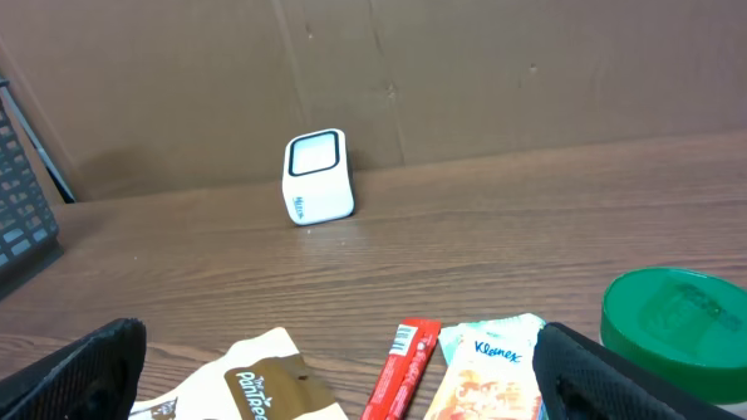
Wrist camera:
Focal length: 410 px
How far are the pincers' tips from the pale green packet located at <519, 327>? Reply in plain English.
Distance from the fingertips to the pale green packet located at <519, 327>: 20.8 cm.
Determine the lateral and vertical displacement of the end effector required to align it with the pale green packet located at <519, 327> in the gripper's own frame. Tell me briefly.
Shift 11.3 cm to the right and 11.6 cm down.
